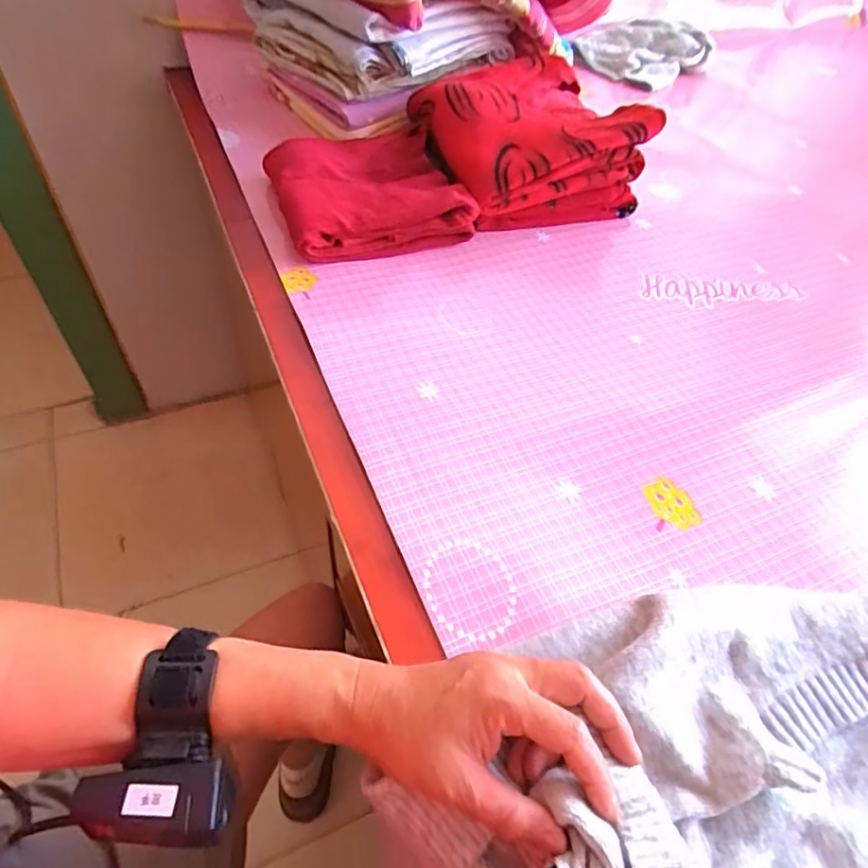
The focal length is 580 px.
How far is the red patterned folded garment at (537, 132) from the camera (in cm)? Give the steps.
Edge pixels: (431, 152), (665, 124)
True span ≈ 29.6 cm
Span in pixels = √((665 - 431)² + (152 - 124)²) = 236 px
Distance = focal length × true span / span in pixels = 580 × 29.6 / 236 = 72.7 cm
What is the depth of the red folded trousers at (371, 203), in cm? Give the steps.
Edge pixels: (277, 204), (467, 191)
True span ≈ 22.4 cm
Span in pixels = √((467 - 277)² + (204 - 191)²) = 190 px
Distance = focal length × true span / span in pixels = 580 × 22.4 / 190 = 68.4 cm
